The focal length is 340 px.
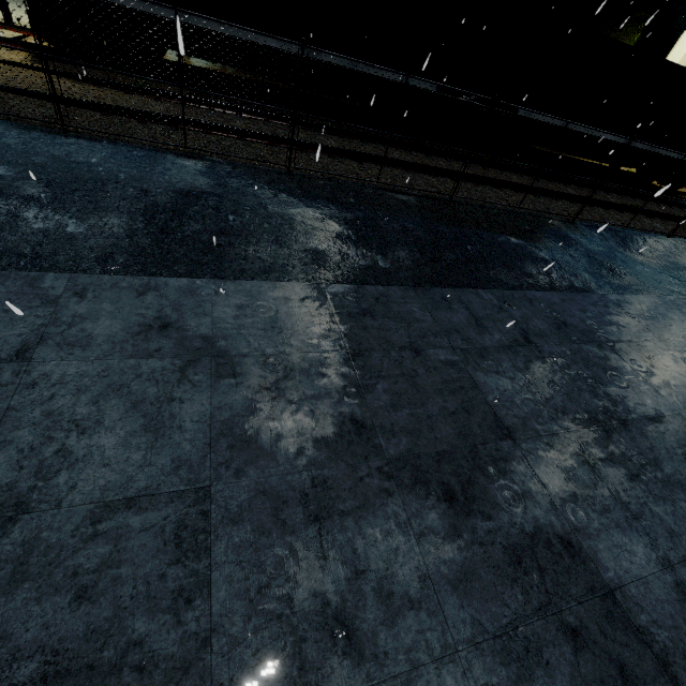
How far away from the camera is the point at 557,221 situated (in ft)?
32.0

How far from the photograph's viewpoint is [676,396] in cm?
455

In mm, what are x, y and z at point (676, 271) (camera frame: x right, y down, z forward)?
(9582, -2046, 9844)

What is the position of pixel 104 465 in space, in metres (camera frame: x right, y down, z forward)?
(-1.64, 0.84, 2.36)

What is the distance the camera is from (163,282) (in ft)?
12.6

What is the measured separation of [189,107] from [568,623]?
1164cm

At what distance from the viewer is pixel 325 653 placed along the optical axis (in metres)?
1.93

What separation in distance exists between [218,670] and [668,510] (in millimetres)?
3922

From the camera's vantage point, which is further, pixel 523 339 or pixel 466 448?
pixel 523 339

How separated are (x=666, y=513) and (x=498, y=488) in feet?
5.49

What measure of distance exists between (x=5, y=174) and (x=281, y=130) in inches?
248

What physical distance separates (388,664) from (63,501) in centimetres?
219

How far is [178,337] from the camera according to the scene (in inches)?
131

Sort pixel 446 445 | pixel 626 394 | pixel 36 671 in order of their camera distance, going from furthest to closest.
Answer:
pixel 626 394
pixel 446 445
pixel 36 671

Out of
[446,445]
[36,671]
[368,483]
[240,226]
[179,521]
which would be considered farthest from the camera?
[240,226]

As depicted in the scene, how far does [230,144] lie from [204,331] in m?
5.36

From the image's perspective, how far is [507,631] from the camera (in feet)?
7.22

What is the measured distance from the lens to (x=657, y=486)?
132 inches

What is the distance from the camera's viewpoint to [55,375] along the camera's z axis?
275cm

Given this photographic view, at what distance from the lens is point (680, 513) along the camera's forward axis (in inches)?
125

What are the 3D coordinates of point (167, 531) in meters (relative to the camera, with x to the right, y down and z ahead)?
(-1.11, 1.19, 2.17)

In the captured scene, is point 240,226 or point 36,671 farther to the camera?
point 240,226
